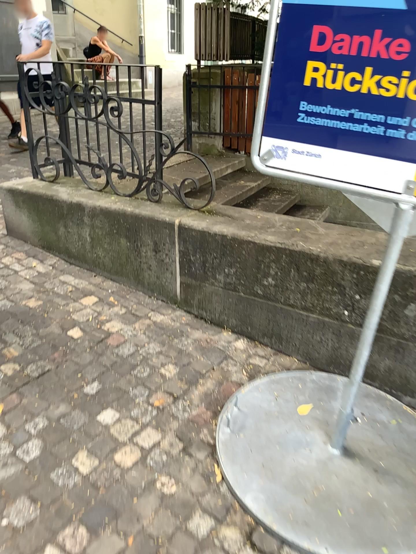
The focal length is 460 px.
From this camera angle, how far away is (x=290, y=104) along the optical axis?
4.79 feet

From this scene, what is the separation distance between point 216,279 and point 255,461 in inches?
41.1

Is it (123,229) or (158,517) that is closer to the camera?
(158,517)

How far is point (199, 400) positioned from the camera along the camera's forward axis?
81.2 inches

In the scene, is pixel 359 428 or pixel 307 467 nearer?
pixel 307 467

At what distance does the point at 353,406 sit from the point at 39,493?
1301mm

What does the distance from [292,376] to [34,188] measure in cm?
219

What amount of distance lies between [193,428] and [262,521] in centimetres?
49

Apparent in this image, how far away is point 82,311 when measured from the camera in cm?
264

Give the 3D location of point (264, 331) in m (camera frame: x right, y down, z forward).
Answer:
(0.30, 0.32, 2.45)

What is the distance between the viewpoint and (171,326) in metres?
2.58

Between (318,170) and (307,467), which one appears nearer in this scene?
(318,170)

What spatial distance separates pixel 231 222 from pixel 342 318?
77 cm

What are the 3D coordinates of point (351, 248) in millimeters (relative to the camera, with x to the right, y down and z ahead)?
(671, -103, 2150)

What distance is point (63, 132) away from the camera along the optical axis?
3756mm

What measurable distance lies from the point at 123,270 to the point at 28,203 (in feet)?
3.15

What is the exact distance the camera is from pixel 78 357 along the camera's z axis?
2270 mm

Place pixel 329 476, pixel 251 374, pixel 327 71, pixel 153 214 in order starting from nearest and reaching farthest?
pixel 327 71 < pixel 329 476 < pixel 251 374 < pixel 153 214

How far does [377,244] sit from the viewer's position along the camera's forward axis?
7.06ft

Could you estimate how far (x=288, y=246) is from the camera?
2236mm

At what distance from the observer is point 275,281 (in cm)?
232

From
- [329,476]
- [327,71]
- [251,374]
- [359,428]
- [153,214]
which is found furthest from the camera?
[153,214]

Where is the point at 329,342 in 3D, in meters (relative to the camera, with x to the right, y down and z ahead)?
(0.60, 0.35, 2.27)
